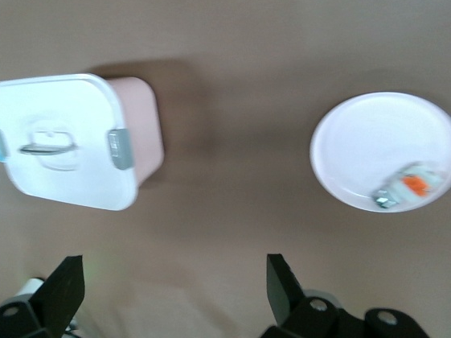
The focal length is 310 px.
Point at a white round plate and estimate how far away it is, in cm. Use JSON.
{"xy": [376, 133], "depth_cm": 44.9}
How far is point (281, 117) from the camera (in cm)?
50.9
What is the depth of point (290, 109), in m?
0.499
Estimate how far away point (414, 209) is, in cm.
46.4
